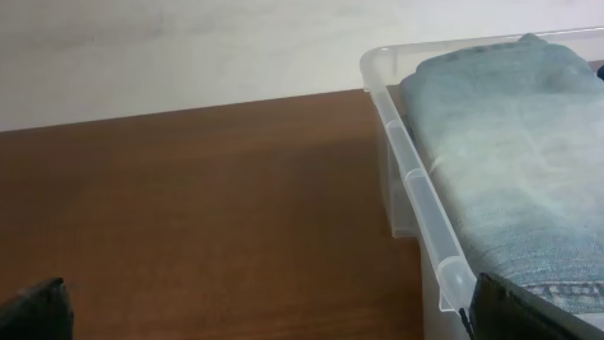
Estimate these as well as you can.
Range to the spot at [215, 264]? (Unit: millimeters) It's 349 millimeters away.
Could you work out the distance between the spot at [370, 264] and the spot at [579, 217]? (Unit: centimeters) Looks like 16.0 centimeters.
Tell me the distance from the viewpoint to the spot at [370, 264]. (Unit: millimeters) Close to 336 millimeters.
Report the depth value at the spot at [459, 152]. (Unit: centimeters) Depth: 25.2 centimeters.
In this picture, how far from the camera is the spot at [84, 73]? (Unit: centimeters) Approximately 59.1 centimeters.
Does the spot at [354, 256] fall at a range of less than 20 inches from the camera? Yes
